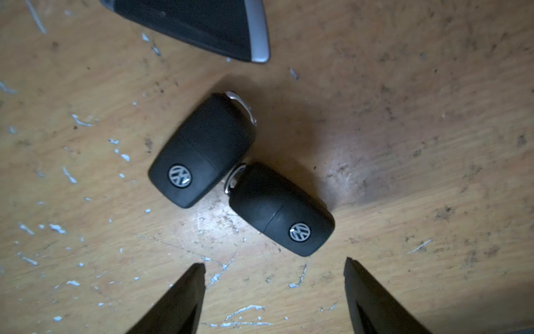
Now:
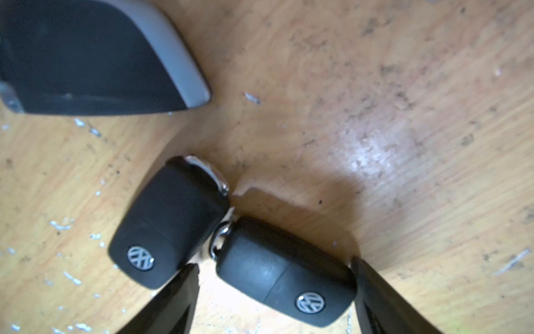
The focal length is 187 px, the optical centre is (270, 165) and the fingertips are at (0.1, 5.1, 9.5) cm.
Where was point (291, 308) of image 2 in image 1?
[284, 235]
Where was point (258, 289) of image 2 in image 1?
[262, 218]
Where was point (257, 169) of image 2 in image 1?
[278, 128]
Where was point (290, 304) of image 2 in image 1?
[285, 232]
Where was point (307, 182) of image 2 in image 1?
[310, 150]
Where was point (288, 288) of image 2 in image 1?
[285, 218]
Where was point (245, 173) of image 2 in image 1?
[268, 128]
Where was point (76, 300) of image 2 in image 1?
[62, 199]
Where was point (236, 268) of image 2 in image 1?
[247, 199]
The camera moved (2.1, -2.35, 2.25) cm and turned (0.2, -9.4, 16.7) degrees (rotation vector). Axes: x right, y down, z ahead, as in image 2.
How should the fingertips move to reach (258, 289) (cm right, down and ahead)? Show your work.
In image 1: (262, 218)
Lens distortion: small
With the camera's turn undone = (262, 218) rotated by (-0.2, 9.4, -16.7) degrees = (308, 215)
Disparity in y = 215 - 289 = -74 px
Pixels from centre = 215 - 165 = 50 px
Depth = (focal length * move down - pixels from centre * move ahead) / disparity = (187 * (-2.35) - 50 * 2.25) / (-74) = (-439.45 - 112.5) / (-74) = -551.95 / (-74) = 7.5 cm
Right of the camera ≈ -0.5 cm
Down from the camera ≈ 4.6 cm
Offset = (right, down, depth) - fingertips = (-0.5, 4.6, 7.5) - (0.1, 5.1, 9.5) = (-0.6, -0.5, -2.0) cm
Would closing now pinch that exact spot? maybe
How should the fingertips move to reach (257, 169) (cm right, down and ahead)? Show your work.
In image 1: (278, 128)
Lens distortion: small
With the camera's turn undone = (278, 128) rotated by (-0.2, 9.4, -16.7) degrees = (298, 123)
Disparity in y = 123 - 169 = -46 px
Pixels from centre = 123 - 165 = -42 px
Depth = (focal length * move down - pixels from centre * move ahead) / disparity = (187 * (-2.35) - (-42) * 2.25) / (-46) = (-439.45 - (-94.5)) / (-46) = -344.95 / (-46) = 7.5 cm
Right of the camera = (x - centre x) * depth / focal length = (257 - 270) * 7.5 / 187 = -0.5 cm
Down from the camera = (y - centre y) * depth / focal length = (169 - 165) * 7.5 / 187 = 0.2 cm
Offset = (right, down, depth) - fingertips = (-0.5, 0.2, 7.5) - (0.1, 5.1, 9.5) = (-0.6, -4.9, -2.0) cm
Would closing now pinch that exact spot? no
